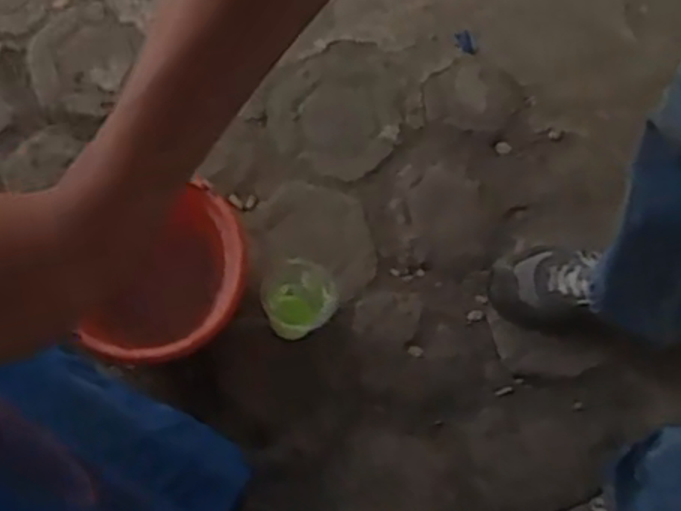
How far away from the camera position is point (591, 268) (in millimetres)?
1134

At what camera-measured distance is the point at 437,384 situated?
1.17m

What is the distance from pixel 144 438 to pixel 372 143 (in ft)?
1.91

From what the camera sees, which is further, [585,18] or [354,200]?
[585,18]

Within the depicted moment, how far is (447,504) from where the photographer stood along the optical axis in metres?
1.11

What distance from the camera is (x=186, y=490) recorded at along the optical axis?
793 millimetres

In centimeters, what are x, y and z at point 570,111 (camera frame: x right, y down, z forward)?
(33.8, -21.2, 130.1)

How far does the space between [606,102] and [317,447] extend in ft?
2.20

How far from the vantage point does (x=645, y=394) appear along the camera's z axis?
120.4 centimetres

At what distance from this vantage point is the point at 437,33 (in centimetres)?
128.5

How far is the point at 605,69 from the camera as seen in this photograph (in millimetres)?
1333

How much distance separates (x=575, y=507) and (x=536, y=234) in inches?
14.70

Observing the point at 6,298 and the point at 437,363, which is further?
the point at 437,363

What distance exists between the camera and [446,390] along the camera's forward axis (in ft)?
3.83

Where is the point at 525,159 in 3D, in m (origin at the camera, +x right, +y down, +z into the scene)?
(0.266, -0.138, 1.265)

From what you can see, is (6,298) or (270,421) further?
(270,421)

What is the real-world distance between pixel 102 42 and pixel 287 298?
1.540 feet

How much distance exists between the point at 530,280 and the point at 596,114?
31.6 cm

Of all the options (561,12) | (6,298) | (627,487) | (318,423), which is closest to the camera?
(6,298)

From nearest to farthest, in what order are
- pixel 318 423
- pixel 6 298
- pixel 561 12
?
pixel 6 298
pixel 318 423
pixel 561 12

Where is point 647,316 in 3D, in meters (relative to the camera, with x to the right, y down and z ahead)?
(0.388, 0.080, 1.122)

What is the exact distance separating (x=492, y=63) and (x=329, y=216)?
0.34 metres

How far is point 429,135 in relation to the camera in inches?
49.38
